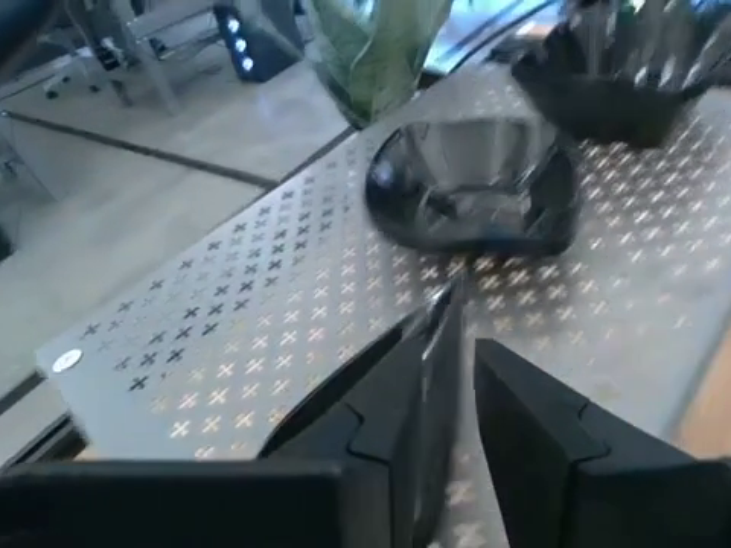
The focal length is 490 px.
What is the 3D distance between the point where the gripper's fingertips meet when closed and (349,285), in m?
0.10

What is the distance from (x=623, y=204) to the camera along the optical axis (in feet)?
0.66

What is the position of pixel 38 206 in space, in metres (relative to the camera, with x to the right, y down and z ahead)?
(-1.585, -0.330, 2.520)

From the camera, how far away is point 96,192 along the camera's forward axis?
2503 mm

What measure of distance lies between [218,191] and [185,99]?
135.4 centimetres

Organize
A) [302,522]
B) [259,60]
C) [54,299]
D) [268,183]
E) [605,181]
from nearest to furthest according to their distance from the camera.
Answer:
[302,522], [605,181], [54,299], [268,183], [259,60]

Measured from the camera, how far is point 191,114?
9.975 feet

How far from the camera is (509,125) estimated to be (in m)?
0.21

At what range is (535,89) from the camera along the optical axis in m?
0.24

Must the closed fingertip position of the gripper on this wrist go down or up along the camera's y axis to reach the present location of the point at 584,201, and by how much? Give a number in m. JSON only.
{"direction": "up", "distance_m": 0.052}

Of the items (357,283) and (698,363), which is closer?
(698,363)

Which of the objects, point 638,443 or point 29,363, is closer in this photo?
point 638,443

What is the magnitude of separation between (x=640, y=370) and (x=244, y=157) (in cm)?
246.9

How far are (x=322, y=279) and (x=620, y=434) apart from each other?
0.515 ft

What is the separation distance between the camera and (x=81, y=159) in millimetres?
2860

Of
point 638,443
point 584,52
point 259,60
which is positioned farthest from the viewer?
point 259,60

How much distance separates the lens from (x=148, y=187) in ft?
7.92

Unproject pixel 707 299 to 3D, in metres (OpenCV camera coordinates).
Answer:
(0.115, 0.008, 0.156)

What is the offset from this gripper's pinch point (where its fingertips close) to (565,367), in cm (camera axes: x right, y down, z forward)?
(4.4, 0.9, 4.1)

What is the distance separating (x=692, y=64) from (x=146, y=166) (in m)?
2.72

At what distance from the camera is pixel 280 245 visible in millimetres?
232

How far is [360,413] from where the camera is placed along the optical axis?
7.1 cm

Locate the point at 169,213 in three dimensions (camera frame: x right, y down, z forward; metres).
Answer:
(-0.833, -0.257, 2.181)

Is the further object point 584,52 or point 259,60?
point 259,60

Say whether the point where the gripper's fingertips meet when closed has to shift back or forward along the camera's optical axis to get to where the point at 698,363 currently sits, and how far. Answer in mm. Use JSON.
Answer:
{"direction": "forward", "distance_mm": 32}

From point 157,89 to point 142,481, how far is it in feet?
11.73

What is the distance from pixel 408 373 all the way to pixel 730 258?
5.89 inches
